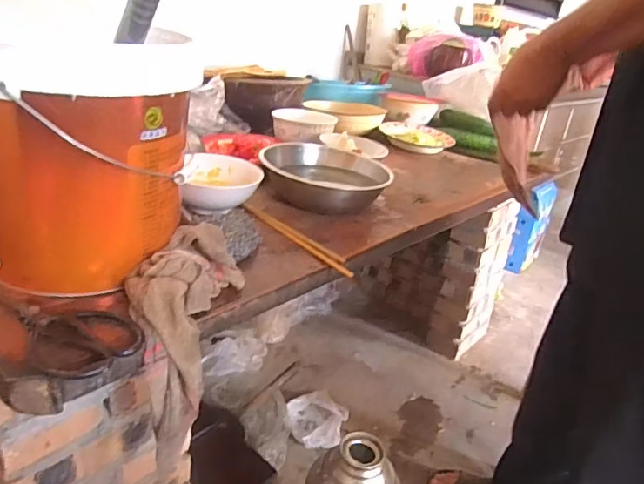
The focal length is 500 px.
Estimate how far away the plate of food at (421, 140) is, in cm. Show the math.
Endpoints: (379, 130), (455, 142)
True size ≈ 22.6 cm
Size in the image = √((455 − 379)² + (142 − 130)²) = 77 px
Depth = focal length × true size ÷ size in the image = 500 × 22.6 ÷ 77 = 146.8 cm
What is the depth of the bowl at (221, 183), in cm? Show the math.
Endpoints: (181, 184), (260, 184)
True size ≈ 12.9 cm
Size in the image = 260 − 181 = 79 px
Depth = focal length × true size ÷ size in the image = 500 × 12.9 ÷ 79 = 81.6 cm
